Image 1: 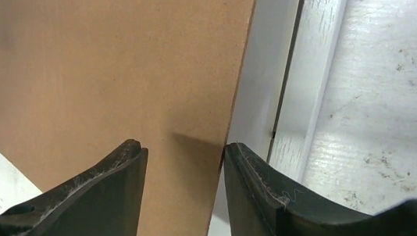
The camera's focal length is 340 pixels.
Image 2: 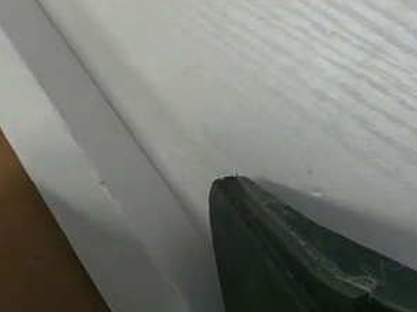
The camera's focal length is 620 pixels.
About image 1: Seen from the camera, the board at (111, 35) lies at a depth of 7.3 inches.
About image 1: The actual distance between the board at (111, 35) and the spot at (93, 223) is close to 5.3 inches.
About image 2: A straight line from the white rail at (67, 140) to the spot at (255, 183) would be 1.8 inches long.
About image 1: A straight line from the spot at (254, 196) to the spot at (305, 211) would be 0.7 inches long.
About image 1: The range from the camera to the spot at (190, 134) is 6.3 inches.
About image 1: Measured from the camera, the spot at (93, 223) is 2.9 inches away.
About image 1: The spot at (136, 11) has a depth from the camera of 6.7 inches.
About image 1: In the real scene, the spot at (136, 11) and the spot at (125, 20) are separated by 0.4 inches, point to point.
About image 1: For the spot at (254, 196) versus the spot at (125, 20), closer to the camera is the spot at (254, 196).
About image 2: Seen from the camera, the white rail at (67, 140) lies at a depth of 5.9 inches.
